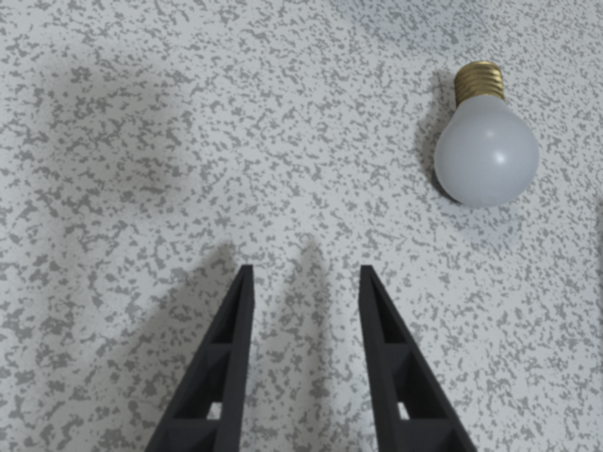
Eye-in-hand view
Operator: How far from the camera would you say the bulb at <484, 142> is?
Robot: 15.8 centimetres
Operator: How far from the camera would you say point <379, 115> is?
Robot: 18.8 centimetres
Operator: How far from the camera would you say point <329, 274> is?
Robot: 15.3 centimetres
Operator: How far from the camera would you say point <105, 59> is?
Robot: 15.9 centimetres
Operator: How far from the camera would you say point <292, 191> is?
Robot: 16.1 centimetres
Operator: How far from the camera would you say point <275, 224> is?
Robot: 15.4 centimetres
